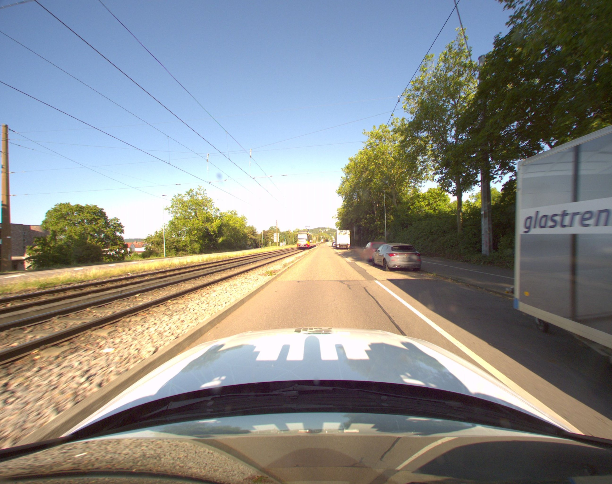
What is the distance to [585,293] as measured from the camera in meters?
2.45

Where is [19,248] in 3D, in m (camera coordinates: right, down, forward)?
(-81.41, 2.18, 63.99)

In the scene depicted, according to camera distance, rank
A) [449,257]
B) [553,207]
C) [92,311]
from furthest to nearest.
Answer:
1. [449,257]
2. [92,311]
3. [553,207]

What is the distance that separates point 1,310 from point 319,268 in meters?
11.0

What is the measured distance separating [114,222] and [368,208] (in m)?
45.2

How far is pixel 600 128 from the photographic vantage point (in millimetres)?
2299

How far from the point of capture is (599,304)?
233cm

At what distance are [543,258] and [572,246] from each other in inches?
15.7

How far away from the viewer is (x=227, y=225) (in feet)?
207

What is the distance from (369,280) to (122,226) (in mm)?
50130

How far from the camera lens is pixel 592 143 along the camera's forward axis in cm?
240

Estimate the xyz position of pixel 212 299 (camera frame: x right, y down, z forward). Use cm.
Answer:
(-249, 148, 585)

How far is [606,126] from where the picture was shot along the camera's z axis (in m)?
2.25

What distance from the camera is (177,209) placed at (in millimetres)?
46081

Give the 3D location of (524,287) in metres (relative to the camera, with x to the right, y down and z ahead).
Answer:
(3.03, 0.66, 3.25)

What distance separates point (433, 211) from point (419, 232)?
12.6 m

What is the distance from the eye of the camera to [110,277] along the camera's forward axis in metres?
10.6

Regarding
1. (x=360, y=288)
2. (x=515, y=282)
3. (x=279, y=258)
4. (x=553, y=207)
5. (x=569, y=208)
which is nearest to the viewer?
(x=569, y=208)

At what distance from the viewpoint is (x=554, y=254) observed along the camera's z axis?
110 inches

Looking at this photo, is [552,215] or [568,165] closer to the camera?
[568,165]

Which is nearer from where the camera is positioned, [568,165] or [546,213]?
[568,165]

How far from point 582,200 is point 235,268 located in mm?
13599

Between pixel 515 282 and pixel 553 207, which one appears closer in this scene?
pixel 553 207
